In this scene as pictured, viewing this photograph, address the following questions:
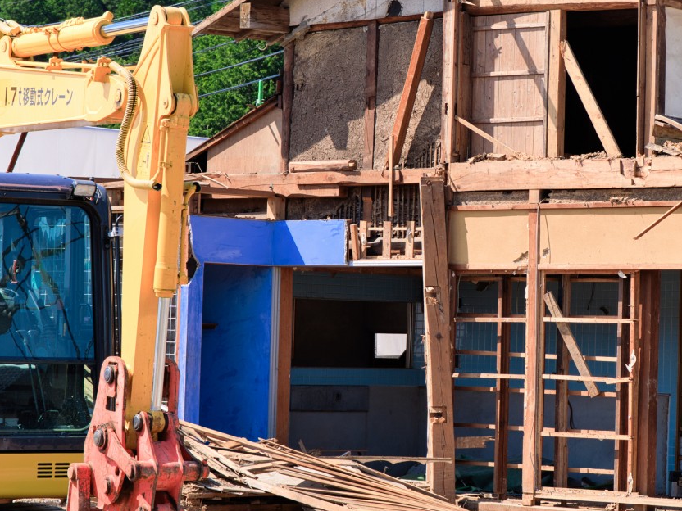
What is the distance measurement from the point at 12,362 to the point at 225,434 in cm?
791

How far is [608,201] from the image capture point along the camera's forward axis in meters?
17.2

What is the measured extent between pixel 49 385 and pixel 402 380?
11.6m

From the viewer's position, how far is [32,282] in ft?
39.0

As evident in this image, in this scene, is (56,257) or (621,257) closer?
(56,257)

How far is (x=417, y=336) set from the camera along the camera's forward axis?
23.1 metres

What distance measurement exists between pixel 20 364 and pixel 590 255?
7527mm

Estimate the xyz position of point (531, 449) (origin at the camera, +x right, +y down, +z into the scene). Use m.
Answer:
(2.13, 2.16, 17.57)

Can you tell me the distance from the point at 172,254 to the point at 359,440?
1341cm

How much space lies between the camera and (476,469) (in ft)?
67.3

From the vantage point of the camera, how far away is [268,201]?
20654 millimetres

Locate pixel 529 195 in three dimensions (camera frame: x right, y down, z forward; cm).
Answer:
(214, -68, 1785)

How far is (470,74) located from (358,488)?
5216 mm

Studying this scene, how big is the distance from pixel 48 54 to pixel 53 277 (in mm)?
1656

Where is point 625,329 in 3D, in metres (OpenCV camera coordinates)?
(3.13, 0.82, 17.17)

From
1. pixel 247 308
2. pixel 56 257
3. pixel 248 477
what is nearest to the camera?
pixel 56 257

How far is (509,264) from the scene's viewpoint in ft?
59.0

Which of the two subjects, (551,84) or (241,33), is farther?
(241,33)

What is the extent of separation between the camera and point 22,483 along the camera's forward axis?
11635mm

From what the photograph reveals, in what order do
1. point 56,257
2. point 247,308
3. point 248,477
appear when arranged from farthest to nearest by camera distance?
point 247,308
point 248,477
point 56,257

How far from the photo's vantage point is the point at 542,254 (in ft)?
58.0

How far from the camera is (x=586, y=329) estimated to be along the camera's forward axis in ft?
64.9
